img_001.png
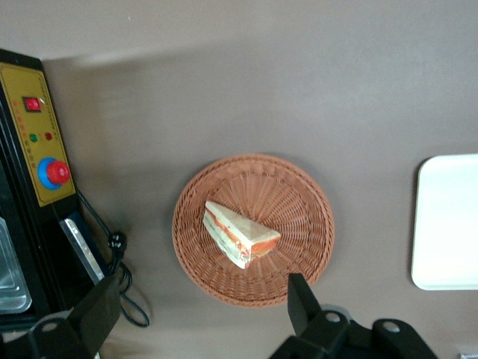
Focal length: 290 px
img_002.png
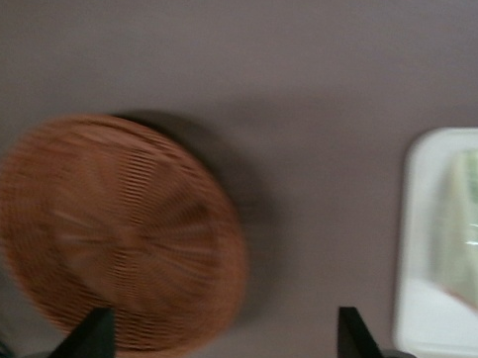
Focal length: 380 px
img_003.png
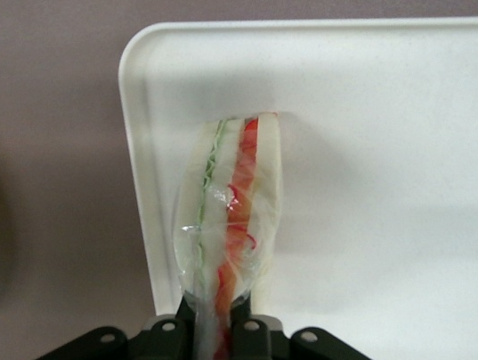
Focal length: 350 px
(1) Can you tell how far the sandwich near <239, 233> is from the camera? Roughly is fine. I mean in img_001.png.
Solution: The sandwich near <239, 233> has a depth from the camera of 46 cm.
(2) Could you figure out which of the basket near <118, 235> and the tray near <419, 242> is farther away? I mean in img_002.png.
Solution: Of the pair the basket near <118, 235> and the tray near <419, 242>, the one farther out is the basket.
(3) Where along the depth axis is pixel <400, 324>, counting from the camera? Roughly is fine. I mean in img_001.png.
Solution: Pixel <400, 324> appears at a camera distance of 10 cm.
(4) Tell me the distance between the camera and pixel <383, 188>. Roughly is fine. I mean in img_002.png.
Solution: Relative to the camera, pixel <383, 188> sits at a depth of 38 cm.
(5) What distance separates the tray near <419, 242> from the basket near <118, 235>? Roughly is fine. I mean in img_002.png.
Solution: distance from the tray near <419, 242> to the basket near <118, 235> is roughly 34 cm
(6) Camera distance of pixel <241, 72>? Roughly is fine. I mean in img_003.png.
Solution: The distance from the camera to pixel <241, 72> comes out to 21 cm.
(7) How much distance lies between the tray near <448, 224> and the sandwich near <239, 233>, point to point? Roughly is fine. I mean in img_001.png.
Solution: The vector from the tray near <448, 224> to the sandwich near <239, 233> has a length of 40 cm.
